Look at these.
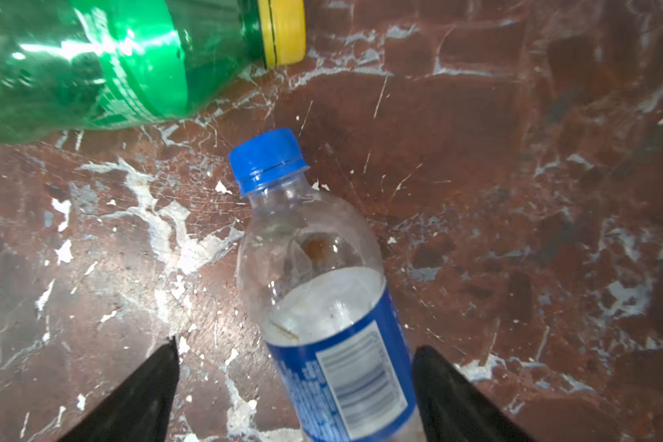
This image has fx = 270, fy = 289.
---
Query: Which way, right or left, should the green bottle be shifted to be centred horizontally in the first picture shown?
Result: Right.
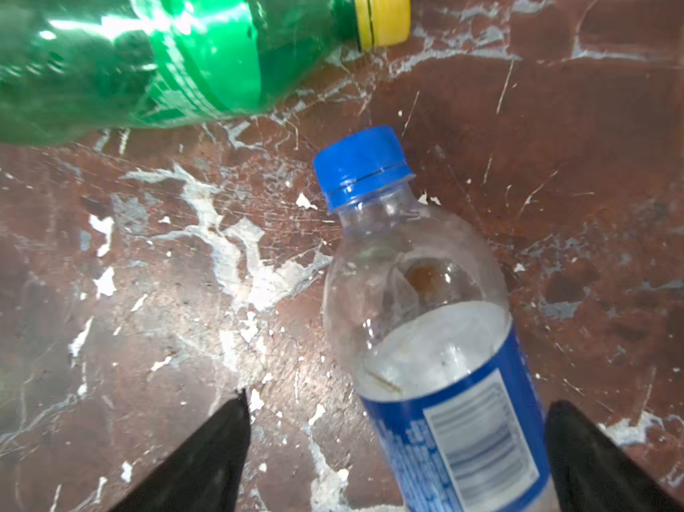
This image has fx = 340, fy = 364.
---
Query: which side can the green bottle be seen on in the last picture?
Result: Left.
